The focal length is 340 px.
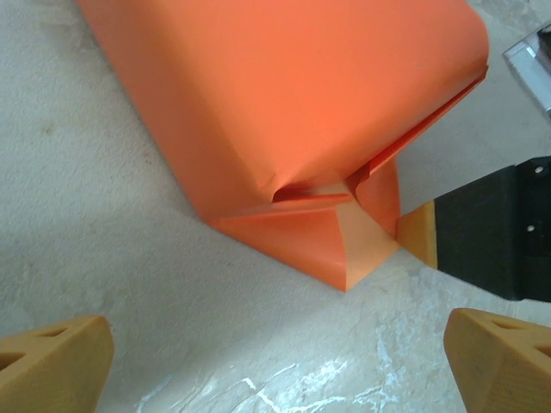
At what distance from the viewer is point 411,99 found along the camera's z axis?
13.4cm

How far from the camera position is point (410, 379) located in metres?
0.188

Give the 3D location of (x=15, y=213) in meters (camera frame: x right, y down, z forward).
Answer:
(-0.103, 0.004, 0.133)

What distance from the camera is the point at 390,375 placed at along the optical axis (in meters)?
0.183

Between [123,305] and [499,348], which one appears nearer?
[499,348]

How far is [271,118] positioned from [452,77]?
96mm

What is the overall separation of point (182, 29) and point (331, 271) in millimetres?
127

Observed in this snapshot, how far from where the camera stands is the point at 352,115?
0.385 ft

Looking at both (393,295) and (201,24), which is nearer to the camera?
(201,24)

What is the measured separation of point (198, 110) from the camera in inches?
4.26

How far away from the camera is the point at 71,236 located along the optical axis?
0.457 ft

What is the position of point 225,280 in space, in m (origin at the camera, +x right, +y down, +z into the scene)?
(-0.022, 0.037, 0.160)

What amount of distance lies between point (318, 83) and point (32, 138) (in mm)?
123

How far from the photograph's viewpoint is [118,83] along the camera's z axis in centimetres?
16.3

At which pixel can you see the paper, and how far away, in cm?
(284,112), 10.7 cm

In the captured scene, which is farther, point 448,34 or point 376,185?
point 376,185

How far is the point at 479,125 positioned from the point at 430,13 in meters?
0.164

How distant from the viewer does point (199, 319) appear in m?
0.151
